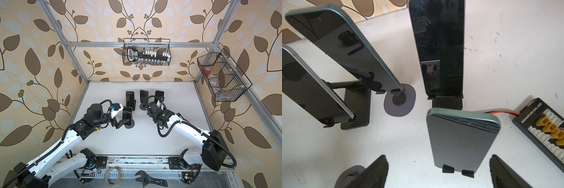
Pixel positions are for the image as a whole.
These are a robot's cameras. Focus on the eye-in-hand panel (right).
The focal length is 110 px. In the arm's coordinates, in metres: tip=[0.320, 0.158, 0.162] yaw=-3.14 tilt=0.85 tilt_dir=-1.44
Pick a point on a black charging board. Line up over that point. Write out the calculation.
Black charging board: pixel (560, 143)
Going straight down, the gripper lands at: (444, 154)
Gap right in the picture: about 0.200 m
Gap up in the picture: about 0.012 m
Picture right, in the arm's axes = (cos(yaw), sin(yaw)) = (cos(-3.14), sin(-3.14)) = (-1.000, -0.002)
Picture up, in the arm's axes = (-sin(yaw), cos(yaw)) = (0.002, -1.000)
Move = gap right * picture right + gap up * picture up = 0.200 * (-1.000, -0.002) + 0.012 * (0.002, -1.000) = (-0.200, -0.012) m
Target = tip + move = (0.320, 0.158) + (-0.200, -0.012) = (0.120, 0.146) m
Length of the move = sqrt((-0.200)^2 + (-0.012)^2) = 0.200 m
Lined up before the move (within 0.02 m)? 0.200 >= 0.02, so no
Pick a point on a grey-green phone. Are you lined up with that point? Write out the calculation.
Grey-green phone: pixel (460, 138)
Going straight down, the gripper lands at: (444, 154)
Gap right in the picture: about 0.022 m
Gap up in the picture: about 0.018 m
Picture right, in the arm's axes = (cos(yaw), sin(yaw)) = (cos(-3.14), sin(-3.14)) = (-1.000, -0.002)
Picture up, in the arm's axes = (-sin(yaw), cos(yaw)) = (0.002, -1.000)
Move = gap right * picture right + gap up * picture up = 0.022 * (-1.000, -0.002) + 0.018 * (0.002, -1.000) = (-0.022, -0.018) m
Target = tip + move = (0.320, 0.158) + (-0.022, -0.018) = (0.298, 0.140) m
Length of the move = sqrt((-0.022)^2 + (-0.018)^2) = 0.028 m
Lined up (within 0.02 m)? 0.028 >= 0.02, so no
